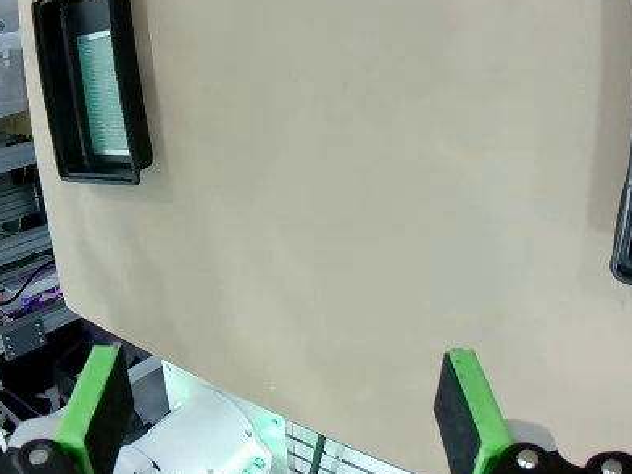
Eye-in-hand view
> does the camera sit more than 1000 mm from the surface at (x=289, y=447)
No
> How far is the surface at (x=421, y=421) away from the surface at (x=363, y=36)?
~27.4 cm
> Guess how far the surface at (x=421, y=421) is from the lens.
~41.0 cm
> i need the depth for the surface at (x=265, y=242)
~44.6 cm
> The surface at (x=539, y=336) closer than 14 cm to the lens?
No
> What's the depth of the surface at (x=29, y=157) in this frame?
~157.4 cm
